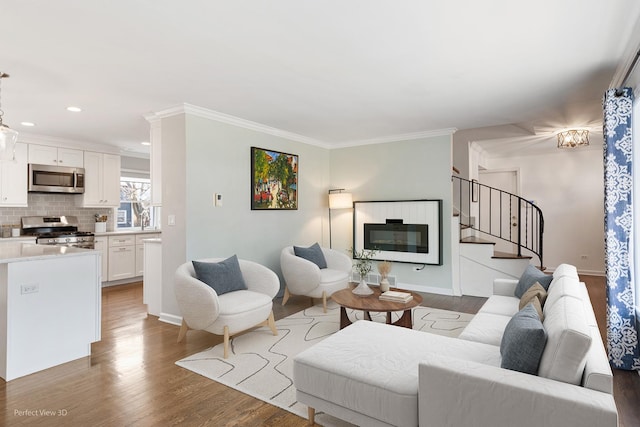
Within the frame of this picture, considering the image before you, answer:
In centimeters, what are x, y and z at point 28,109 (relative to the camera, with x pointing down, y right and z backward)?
(-118, -331, -414)

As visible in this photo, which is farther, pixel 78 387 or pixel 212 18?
pixel 78 387

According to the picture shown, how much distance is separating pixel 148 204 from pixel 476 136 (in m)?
6.31

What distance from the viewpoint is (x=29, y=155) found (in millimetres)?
5566

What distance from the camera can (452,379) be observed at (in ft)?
5.40

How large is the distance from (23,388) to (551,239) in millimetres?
8304

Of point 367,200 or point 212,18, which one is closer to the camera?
point 212,18

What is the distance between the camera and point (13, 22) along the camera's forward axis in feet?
7.40

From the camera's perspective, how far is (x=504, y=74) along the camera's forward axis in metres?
3.20

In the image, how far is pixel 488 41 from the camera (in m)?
2.57

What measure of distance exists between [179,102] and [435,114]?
2.98 m

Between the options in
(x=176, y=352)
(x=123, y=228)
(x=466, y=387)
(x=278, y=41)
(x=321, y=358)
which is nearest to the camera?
(x=466, y=387)

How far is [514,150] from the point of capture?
713 cm

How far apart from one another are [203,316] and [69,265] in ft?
4.02

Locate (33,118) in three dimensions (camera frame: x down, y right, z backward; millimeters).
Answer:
(-1185, -3573, -4551)

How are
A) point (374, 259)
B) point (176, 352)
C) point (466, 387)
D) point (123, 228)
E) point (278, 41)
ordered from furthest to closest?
point (123, 228), point (374, 259), point (176, 352), point (278, 41), point (466, 387)

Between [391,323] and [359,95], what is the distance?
2377mm

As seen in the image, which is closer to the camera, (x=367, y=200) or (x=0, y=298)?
(x=0, y=298)

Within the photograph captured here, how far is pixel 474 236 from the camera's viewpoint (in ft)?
21.2

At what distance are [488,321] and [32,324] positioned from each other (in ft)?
11.8

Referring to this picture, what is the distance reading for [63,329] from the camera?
3.09 meters

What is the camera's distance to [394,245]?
229 inches

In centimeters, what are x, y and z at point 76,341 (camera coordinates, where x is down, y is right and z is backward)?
(111, -211, -316)
